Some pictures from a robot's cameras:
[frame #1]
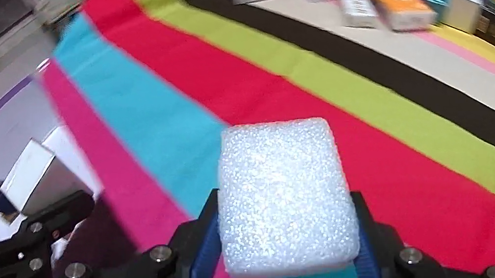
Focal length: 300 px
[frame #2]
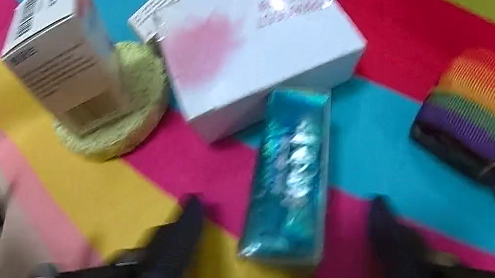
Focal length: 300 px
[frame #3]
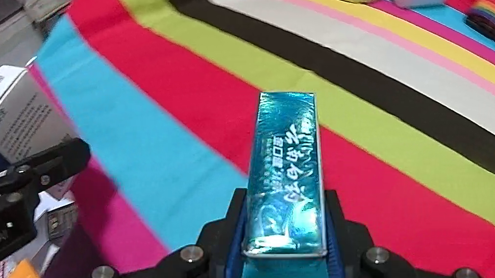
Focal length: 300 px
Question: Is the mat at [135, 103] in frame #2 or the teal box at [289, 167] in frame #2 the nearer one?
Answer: teal box

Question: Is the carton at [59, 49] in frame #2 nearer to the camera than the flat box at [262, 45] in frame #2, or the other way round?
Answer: carton

